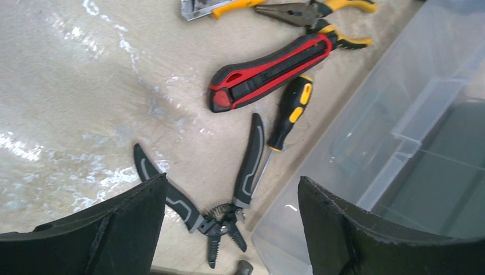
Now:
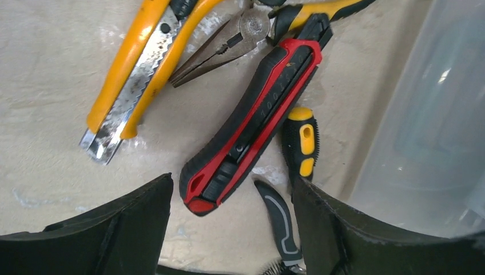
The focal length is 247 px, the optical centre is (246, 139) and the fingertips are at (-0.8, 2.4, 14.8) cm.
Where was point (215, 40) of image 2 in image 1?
[290, 6]
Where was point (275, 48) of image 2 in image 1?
[311, 33]
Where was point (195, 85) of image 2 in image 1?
[260, 23]
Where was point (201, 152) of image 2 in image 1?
[244, 62]
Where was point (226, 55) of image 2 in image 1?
[291, 17]
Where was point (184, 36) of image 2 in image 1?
out of view
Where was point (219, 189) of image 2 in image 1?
[242, 94]
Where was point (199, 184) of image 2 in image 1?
[235, 79]
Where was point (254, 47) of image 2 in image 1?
[302, 26]
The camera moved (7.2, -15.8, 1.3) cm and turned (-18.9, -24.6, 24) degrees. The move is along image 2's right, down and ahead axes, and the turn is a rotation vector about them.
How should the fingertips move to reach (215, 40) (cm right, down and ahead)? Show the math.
Same point in image 1: (290, 6)
Lens distortion: small
With the camera's turn undone = (290, 6) rotated by (18.9, 24.6, -24) degrees = (333, -203)
Parallax in y = -203 - 40 = -243 px
Pixels from centre = -203 - 139 = -342 px
Depth = (focal length × move down - pixels from centre × move ahead) / parallax = (247 × (-15.8) - (-342) × 1.3) / (-243) = (-3902.6 - (-444.6)) / (-243) = -3458 / (-243) = 14.2 cm
Right of the camera = (x - centre x) × depth / focal length = (215 - 246) × 14.2 / 247 = -1.8 cm
Down from the camera = (y - centre y) × depth / focal length = (40 - 139) × 14.2 / 247 = -5.7 cm
Offset = (right, down, depth) - fingertips = (-1.8, -5.7, 14.2) - (-0.8, 2.4, 14.8) = (-1.0, -8.1, -0.6) cm
Between the fingers? no
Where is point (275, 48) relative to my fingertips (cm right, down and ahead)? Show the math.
Same point in image 1: (311, 33)
Lens distortion: small
With the camera's turn undone = (311, 33) rotated by (18.9, 24.6, -24) degrees = (381, -186)
Parallax in y = -186 - 48 = -234 px
Pixels from centre = -186 - 139 = -325 px
Depth = (focal length × move down - pixels from centre × move ahead) / parallax = (247 × (-15.8) - (-325) × 1.3) / (-234) = (-3902.6 - (-422.5)) / (-234) = -3480.1 / (-234) = 14.9 cm
Right of the camera = (x - centre x) × depth / focal length = (275 - 246) × 14.9 / 247 = 1.7 cm
Down from the camera = (y - centre y) × depth / focal length = (48 - 139) × 14.9 / 247 = -5.5 cm
Offset = (right, down, depth) - fingertips = (1.7, -5.5, 14.9) - (-0.8, 2.4, 14.8) = (2.5, -7.9, 0.1) cm
Between the fingers? no
